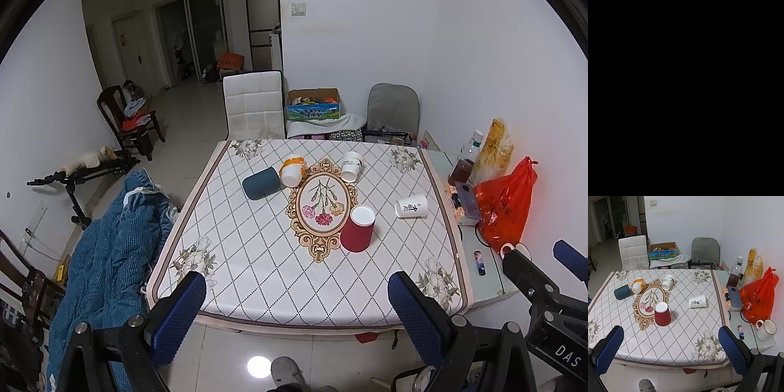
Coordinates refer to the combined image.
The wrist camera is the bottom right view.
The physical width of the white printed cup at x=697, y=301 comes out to 6.2 cm.
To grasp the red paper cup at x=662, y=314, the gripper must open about 7.0 cm.
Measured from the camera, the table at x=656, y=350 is 44.7 cm away.
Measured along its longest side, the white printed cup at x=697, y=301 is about 9.1 cm.
